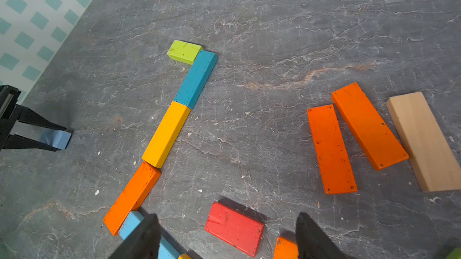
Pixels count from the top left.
To center on the light blue block at (192,86), the arm must translate left.
The orange block at (382,147) is positioned to the gripper's right.
The remaining forward travel before the fingers are even with the red block at (233,227) is 9cm.
The axial distance from the jaws to the orange block at (382,147) is 11cm.
